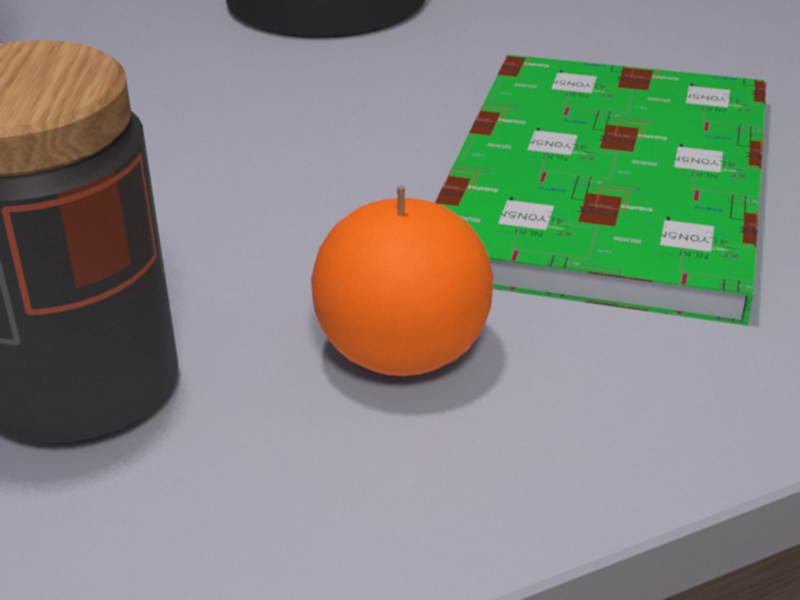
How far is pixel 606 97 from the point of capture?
22.19 inches

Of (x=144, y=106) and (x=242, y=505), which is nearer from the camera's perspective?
(x=242, y=505)

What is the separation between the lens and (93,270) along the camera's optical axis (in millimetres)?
354

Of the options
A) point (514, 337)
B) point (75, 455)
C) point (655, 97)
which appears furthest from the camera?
point (655, 97)

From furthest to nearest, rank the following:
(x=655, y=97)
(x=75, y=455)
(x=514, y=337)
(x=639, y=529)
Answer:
1. (x=655, y=97)
2. (x=514, y=337)
3. (x=75, y=455)
4. (x=639, y=529)

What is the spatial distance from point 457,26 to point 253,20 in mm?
113

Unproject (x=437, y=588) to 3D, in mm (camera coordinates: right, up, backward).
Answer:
(11, -82, -340)

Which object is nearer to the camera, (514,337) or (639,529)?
(639,529)

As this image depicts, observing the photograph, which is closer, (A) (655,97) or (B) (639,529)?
(B) (639,529)

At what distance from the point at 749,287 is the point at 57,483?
0.816 feet

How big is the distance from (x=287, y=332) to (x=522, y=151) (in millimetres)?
146

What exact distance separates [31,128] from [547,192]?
231 mm

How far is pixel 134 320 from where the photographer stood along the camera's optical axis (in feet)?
1.227

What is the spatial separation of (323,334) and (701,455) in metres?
0.141

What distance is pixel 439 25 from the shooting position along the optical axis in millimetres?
673

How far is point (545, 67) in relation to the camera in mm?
592

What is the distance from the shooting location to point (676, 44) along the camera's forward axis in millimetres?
647

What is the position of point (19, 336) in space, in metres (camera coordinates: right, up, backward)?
(-0.114, -0.011, -0.359)

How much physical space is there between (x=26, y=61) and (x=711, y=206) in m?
0.268

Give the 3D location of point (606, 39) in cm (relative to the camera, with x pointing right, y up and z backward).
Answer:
(11.2, 14.2, -65.4)

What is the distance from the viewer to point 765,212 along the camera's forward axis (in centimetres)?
50.5

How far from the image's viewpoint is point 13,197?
33.2 cm

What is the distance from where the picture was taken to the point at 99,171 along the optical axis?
342 mm
